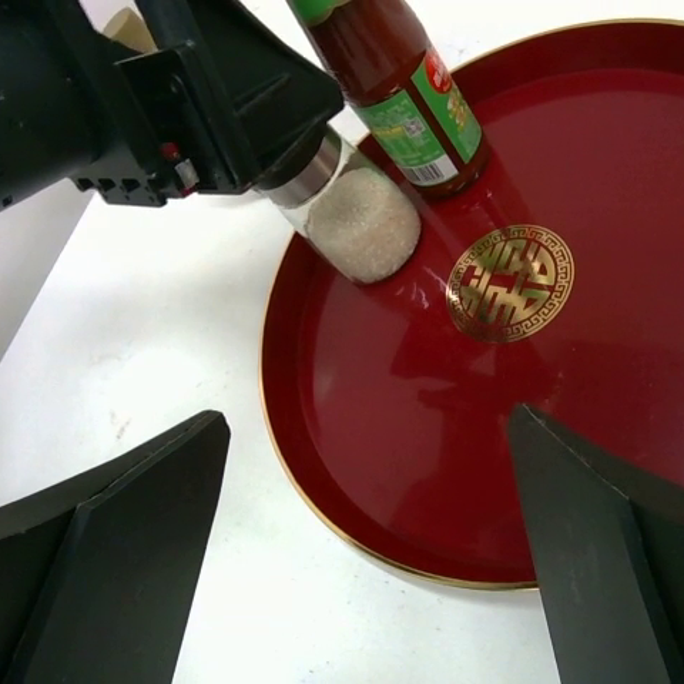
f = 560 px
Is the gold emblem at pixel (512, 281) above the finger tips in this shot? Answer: Yes.
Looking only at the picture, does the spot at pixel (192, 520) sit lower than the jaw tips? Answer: Yes.
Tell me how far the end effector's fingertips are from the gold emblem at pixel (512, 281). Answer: 16.8 centimetres, roughly.
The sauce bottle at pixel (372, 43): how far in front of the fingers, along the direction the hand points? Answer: It's 18.9 centimetres.
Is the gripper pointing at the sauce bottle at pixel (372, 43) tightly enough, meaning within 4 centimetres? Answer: yes
